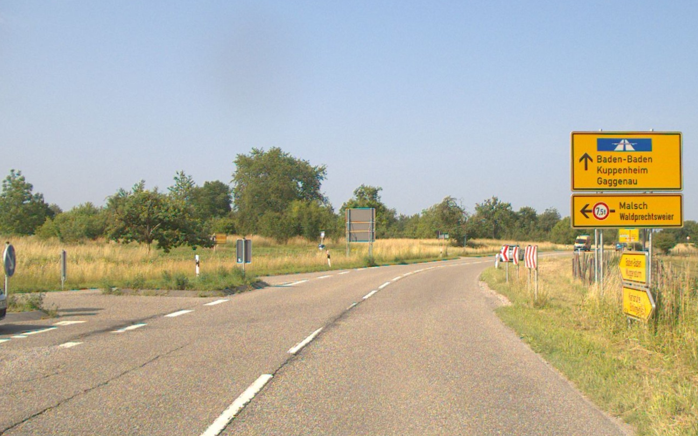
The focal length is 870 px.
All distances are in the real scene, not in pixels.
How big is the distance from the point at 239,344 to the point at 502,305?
11.1 metres

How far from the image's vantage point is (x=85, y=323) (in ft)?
55.3

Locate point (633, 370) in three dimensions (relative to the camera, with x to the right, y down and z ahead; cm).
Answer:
(340, 174, 1022)

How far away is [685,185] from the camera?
18091 millimetres

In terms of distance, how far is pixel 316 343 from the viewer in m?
13.5

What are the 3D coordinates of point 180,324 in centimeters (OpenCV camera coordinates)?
(-318, 191, 1655)

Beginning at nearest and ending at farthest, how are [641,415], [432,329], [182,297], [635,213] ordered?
1. [641,415]
2. [432,329]
3. [635,213]
4. [182,297]

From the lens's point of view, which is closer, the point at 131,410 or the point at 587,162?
the point at 131,410

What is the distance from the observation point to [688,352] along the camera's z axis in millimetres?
11438

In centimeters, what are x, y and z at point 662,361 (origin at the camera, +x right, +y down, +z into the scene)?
(446, 195, 1211)

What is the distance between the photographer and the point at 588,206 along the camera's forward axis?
1796cm

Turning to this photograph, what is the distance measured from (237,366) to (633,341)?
21.1 ft

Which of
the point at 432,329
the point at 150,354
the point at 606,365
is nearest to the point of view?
the point at 606,365

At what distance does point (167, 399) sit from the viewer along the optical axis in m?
8.67

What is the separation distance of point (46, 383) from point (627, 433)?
6.11m

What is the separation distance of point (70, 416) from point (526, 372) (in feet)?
17.7

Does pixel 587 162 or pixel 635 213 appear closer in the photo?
pixel 635 213

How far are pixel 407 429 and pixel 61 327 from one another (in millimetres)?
10438

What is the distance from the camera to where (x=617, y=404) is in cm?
804

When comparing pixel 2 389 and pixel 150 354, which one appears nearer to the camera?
pixel 2 389

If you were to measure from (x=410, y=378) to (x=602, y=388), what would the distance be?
7.37ft

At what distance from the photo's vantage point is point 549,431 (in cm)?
718

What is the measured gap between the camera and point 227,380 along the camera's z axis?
9.86 metres
